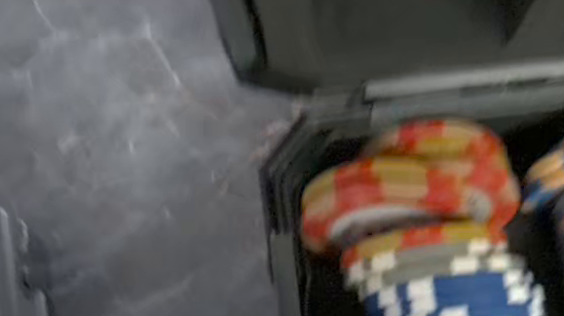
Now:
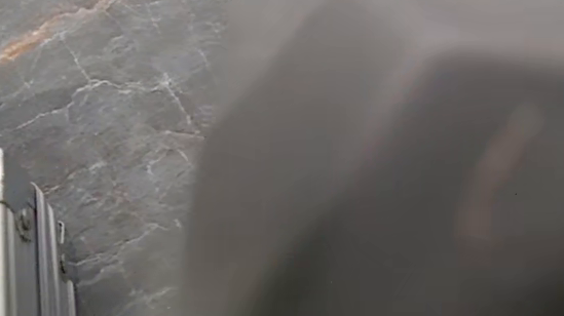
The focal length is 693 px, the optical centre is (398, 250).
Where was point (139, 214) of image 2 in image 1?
[120, 204]
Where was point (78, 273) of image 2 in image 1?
[50, 279]
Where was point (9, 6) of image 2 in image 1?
out of view
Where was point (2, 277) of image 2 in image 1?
out of view
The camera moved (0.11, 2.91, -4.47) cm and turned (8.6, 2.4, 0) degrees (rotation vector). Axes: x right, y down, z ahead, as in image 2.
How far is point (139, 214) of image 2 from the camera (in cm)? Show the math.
Same point in image 1: (120, 204)
Lens distortion: small
With the camera's turn undone = (120, 204) rotated by (-8.6, -2.4, 0) degrees = (85, 308)
Parallax in y = 308 - 214 = 94 px
Pixels from centre = 308 - 250 = 58 px
Depth = (focal length * move down - pixels from centre * move ahead) / parallax = (693 * 2.91 - 58 * (-4.47)) / 94 = (2016.63 - (-259.26)) / 94 = 2275.89 / 94 = 24.2 cm
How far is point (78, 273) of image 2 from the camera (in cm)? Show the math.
Same point in image 1: (50, 279)
Lens distortion: small
With the camera's turn undone = (50, 279) rotated by (-8.6, -2.4, 0) degrees = (6, 387)
Parallax in y = 387 - 273 = 114 px
Pixels from centre = 387 - 250 = 137 px
Depth = (focal length * move down - pixels from centre * move ahead) / parallax = (693 * 2.91 - 137 * (-4.47)) / 114 = (2016.63 - (-612.39)) / 114 = 2629.02 / 114 = 23.1 cm
